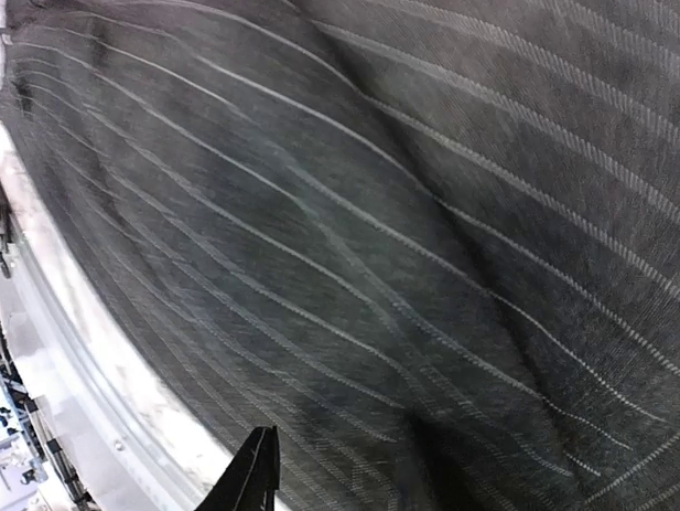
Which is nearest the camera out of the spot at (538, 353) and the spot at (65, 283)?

The spot at (538, 353).

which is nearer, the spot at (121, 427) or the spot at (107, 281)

The spot at (107, 281).

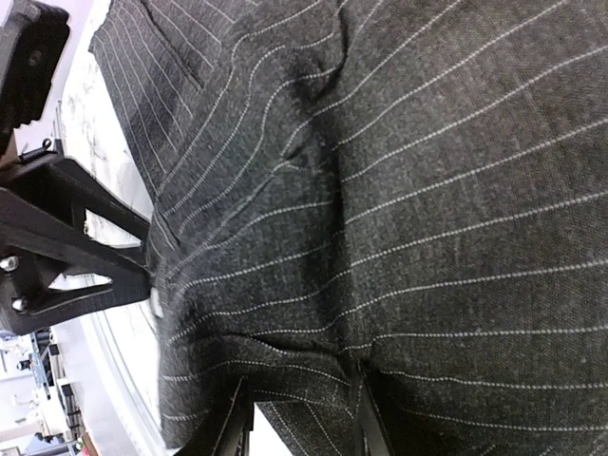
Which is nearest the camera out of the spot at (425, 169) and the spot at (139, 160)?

The spot at (425, 169).

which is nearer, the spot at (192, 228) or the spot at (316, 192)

The spot at (316, 192).

